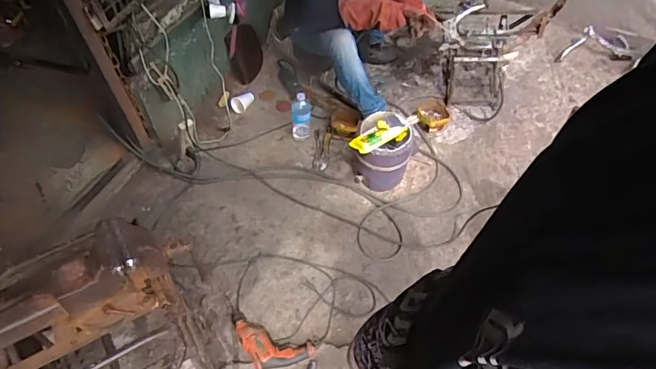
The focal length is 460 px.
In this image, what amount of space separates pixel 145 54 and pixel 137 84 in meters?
0.140

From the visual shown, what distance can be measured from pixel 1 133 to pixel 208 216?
3.155 feet

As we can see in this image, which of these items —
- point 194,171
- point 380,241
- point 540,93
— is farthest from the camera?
point 540,93

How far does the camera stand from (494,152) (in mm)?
2016

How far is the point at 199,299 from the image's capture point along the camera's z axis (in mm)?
1644

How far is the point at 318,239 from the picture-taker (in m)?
1.760

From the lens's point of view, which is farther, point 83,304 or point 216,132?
point 216,132

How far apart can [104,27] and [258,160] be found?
0.747 meters

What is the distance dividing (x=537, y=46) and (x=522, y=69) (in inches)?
7.00

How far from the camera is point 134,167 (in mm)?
1894

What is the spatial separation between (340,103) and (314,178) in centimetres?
44.3

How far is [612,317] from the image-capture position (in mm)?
191

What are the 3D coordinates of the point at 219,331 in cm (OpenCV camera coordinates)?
(-37.8, 50.9, 155.7)

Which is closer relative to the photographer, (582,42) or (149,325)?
(149,325)

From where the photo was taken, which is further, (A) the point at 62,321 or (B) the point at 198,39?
(B) the point at 198,39

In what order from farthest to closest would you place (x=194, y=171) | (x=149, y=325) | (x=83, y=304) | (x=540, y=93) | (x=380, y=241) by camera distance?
(x=540, y=93) > (x=194, y=171) > (x=380, y=241) > (x=149, y=325) > (x=83, y=304)

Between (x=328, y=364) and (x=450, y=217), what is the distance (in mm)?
743

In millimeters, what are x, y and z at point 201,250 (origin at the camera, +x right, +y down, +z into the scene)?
(-488, 253, 1742)

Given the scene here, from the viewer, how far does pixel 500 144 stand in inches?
80.68

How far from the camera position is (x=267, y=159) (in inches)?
76.35

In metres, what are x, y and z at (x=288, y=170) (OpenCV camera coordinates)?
(-0.168, -0.058, 1.919)

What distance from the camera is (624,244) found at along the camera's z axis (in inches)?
8.01

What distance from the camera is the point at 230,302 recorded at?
162.1cm
